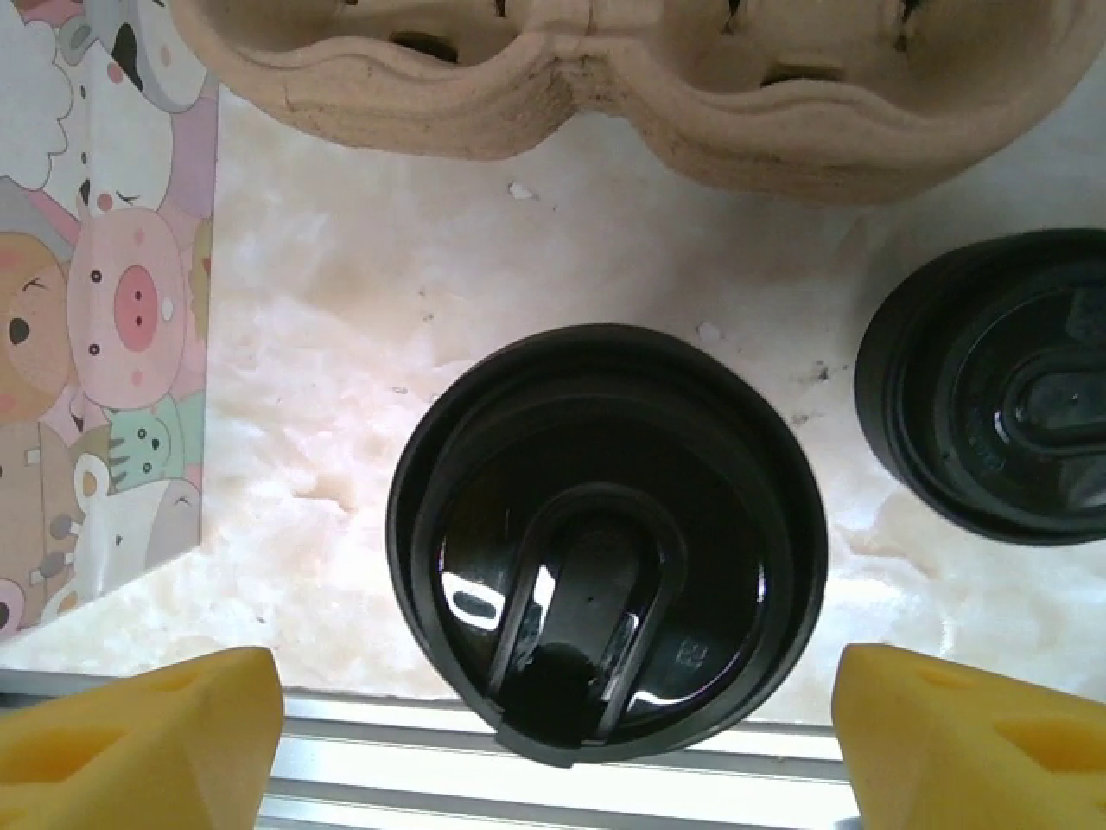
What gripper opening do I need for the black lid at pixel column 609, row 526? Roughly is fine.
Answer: around 3 inches
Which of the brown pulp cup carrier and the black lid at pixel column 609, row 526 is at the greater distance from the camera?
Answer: the brown pulp cup carrier
